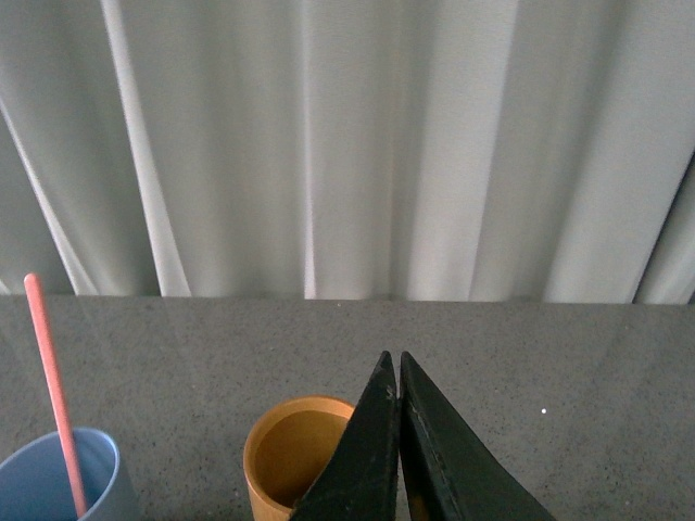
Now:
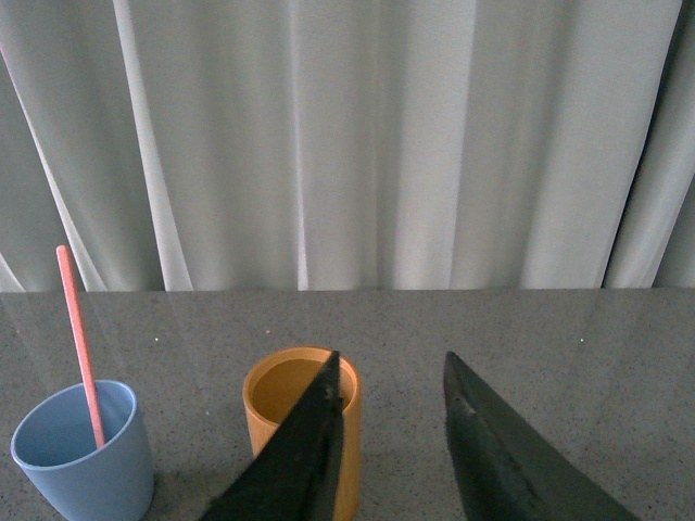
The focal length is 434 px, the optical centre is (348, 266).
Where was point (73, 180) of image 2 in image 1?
[57, 178]
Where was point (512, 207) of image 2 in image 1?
[541, 215]
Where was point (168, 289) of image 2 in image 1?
[164, 294]
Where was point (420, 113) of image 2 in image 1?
[446, 110]
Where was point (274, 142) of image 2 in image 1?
[280, 139]
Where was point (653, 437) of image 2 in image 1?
out of view
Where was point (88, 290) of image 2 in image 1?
[78, 293]
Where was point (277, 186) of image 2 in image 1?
[283, 186]
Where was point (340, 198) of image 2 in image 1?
[353, 202]
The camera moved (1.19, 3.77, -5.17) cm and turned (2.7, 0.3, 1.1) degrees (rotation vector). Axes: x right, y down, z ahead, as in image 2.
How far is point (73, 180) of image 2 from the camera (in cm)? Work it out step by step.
Match in image 1: (57, 178)
Lens distortion: small
Corrected for the turn = (57, 178) rotated by (-2.7, -0.3, -1.1) degrees = (55, 204)
Parallax in y = 204 − 180 = 24 px
Pixels from centre = 204 − 266 = -62 px
Depth = (focal length × move down − pixels from centre × move ahead) / parallax = (434 × 3.77 − (-62) × (-5.17)) / 24 = (1636.18 − 320.54) / 24 = 1315.64 / 24 = 54.8 cm
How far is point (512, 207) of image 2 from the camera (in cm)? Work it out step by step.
Match in image 1: (541, 215)
Lens distortion: small
Corrected for the turn = (541, 215) rotated by (-2.7, -0.3, -1.1) degrees = (537, 232)
Parallax in x = 537 − 512 = 25 px
Pixels from centre = 537 − 348 = 189 px
Depth = (focal length × move right − pixels from centre × move ahead) / parallax = (434 × 1.19 − 189 × (-5.17)) / 25 = (516.46 − (-977.13)) / 25 = 1493.59 / 25 = 59.7 cm
